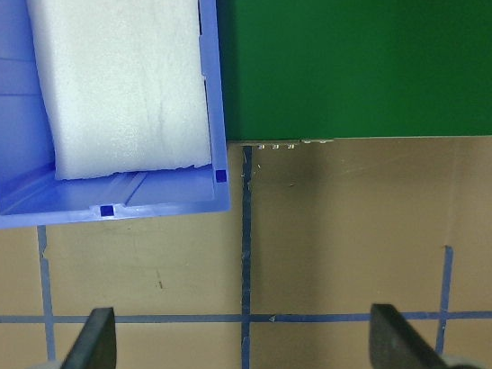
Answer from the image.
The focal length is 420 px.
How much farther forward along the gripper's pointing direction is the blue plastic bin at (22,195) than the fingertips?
216 millimeters

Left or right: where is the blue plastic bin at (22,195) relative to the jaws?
Left

